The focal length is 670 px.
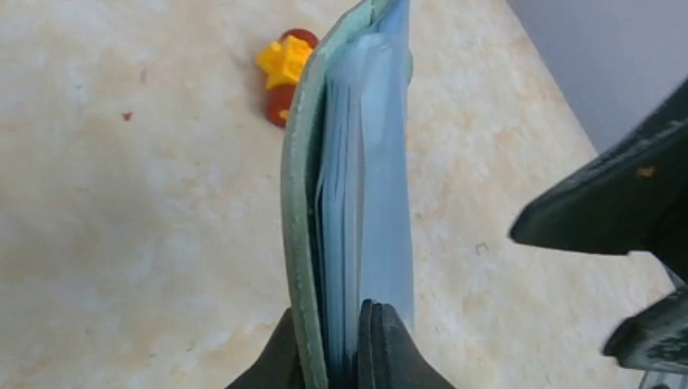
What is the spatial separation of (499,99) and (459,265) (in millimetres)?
198

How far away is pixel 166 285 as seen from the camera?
32.9 centimetres

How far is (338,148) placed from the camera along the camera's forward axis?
0.123m

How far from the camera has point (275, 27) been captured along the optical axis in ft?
1.492

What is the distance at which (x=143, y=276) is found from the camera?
1.059 ft

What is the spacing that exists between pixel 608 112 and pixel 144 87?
0.557 m

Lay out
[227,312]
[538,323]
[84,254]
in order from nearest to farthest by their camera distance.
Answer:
[84,254], [227,312], [538,323]

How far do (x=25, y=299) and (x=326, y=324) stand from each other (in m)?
0.218

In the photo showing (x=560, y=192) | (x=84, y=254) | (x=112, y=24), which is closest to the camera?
(x=560, y=192)

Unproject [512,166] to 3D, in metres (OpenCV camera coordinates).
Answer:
(0.146, -0.024, 0.585)

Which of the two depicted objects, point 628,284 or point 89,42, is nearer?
point 89,42

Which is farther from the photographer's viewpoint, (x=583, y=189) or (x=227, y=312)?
(x=227, y=312)

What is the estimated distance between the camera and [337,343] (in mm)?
113

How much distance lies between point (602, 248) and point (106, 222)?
0.736 ft

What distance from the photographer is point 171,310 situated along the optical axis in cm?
32.6

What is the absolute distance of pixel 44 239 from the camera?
298 mm

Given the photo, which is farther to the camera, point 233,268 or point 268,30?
point 268,30

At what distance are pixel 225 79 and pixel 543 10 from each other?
46.9 cm

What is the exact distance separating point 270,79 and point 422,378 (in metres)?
0.333

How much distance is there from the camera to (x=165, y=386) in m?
0.308

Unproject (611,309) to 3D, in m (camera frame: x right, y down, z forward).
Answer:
(0.245, 0.106, 0.608)

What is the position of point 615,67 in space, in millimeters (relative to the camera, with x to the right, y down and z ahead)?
(292, -136, 727)

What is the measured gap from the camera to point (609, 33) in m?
0.718
